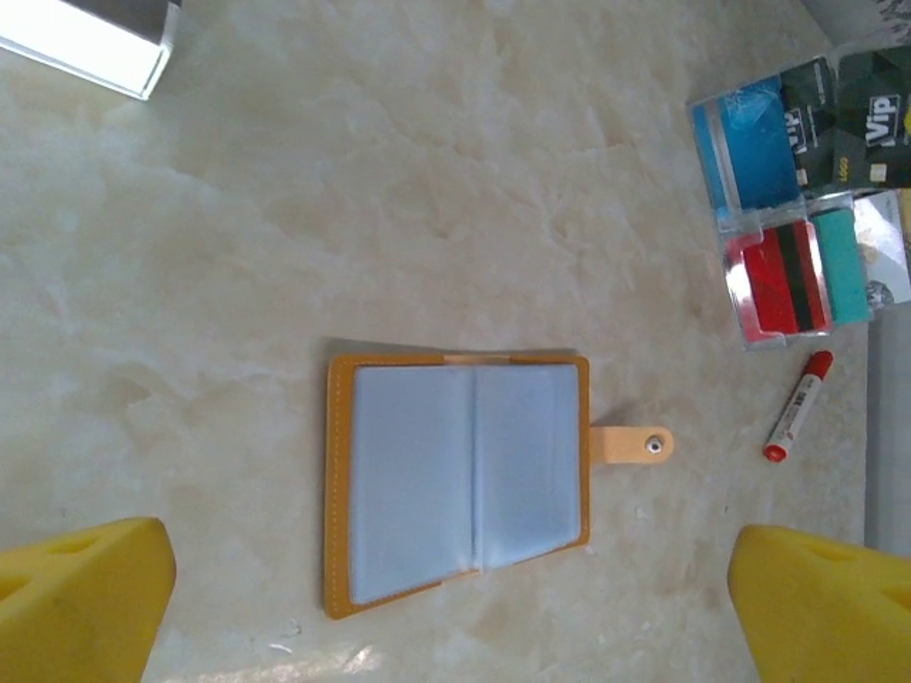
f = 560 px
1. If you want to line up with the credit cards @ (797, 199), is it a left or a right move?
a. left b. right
b. right
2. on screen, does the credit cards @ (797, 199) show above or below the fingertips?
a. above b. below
a. above
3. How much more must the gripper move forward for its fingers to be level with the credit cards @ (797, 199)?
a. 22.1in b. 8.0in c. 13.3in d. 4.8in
c. 13.3in
